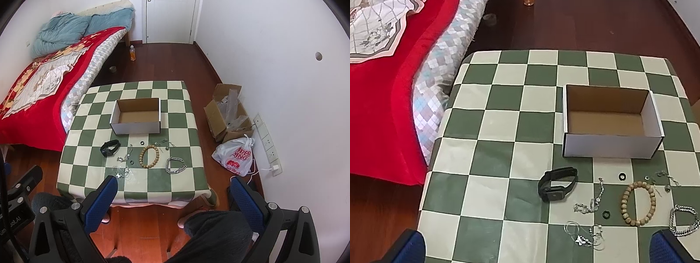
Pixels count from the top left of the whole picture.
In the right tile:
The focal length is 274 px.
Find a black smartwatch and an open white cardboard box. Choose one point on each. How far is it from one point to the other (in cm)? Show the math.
Black smartwatch: at (556, 186), depth ≈ 44.2 cm
Open white cardboard box: at (612, 127), depth ≈ 54.4 cm
Difference across the image ≈ 16.2 cm
Depth difference = 54.4 - 44.2 = 10.2 cm
Distance = √(difference across the image² + depth difference²) = √(16.2² + 10.2²) = 19.1 cm
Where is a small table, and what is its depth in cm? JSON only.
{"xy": [488, 125], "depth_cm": 55.5}
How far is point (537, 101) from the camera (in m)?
0.588
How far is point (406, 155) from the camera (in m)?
0.657
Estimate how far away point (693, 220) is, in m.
0.426
